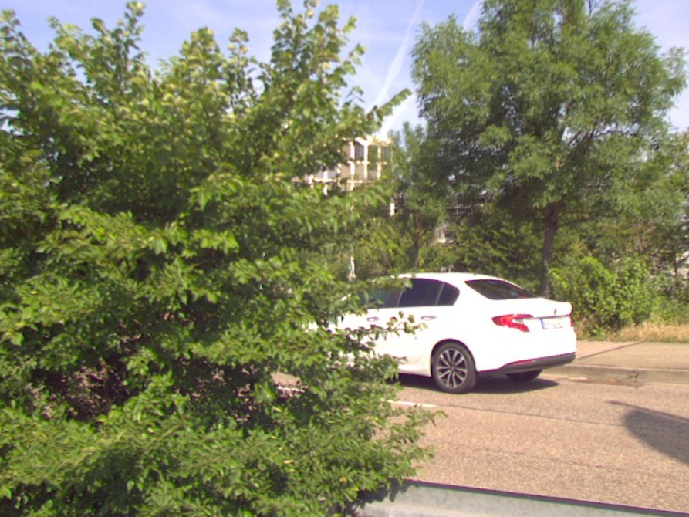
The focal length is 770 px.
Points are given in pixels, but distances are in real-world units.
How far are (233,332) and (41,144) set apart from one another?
145 centimetres

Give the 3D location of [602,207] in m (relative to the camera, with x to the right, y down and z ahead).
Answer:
(5.11, -0.98, 15.09)

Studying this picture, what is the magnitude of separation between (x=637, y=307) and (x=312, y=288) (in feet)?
19.4

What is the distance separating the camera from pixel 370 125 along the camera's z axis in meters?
3.90

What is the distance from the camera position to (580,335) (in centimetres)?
825

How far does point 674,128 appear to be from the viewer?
13696 mm

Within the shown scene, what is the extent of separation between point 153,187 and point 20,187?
0.59 metres

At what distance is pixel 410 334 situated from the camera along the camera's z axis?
13.6ft

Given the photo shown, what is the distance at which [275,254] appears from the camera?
3.41m

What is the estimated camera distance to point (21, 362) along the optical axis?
1461 cm

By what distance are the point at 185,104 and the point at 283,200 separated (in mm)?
650

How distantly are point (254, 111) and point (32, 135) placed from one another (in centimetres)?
103

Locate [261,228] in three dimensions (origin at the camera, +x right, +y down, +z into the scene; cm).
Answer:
(-38, -14, 358)

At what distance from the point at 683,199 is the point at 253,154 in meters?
12.2

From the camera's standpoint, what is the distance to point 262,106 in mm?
3652

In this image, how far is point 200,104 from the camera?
11.1 ft

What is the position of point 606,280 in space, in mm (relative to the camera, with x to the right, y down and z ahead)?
(4841, 389, 14029)

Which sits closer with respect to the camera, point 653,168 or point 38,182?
point 38,182

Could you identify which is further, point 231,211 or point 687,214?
point 687,214

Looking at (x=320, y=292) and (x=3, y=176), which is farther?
(x=320, y=292)

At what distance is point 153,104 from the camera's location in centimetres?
325

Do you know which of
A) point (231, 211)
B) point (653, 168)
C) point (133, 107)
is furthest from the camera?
point (653, 168)

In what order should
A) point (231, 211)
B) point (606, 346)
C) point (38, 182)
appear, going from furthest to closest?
point (606, 346)
point (231, 211)
point (38, 182)
